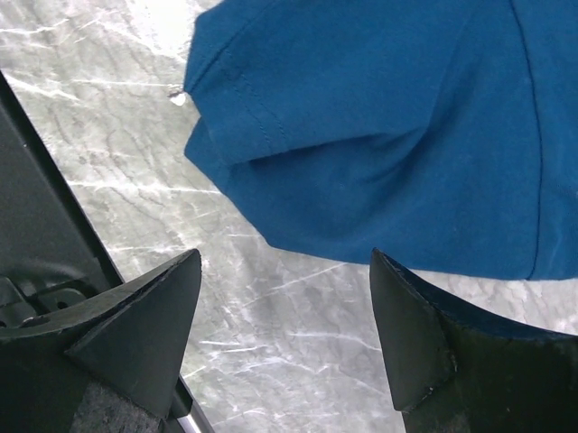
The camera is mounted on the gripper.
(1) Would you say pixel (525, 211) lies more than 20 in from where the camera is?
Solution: No
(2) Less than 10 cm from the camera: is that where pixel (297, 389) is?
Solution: No
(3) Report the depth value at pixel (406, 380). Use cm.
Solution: 9.8
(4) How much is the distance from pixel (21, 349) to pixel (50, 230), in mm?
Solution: 166
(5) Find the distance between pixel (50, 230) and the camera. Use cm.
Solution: 19.0
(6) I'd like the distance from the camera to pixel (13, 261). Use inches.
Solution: 7.7
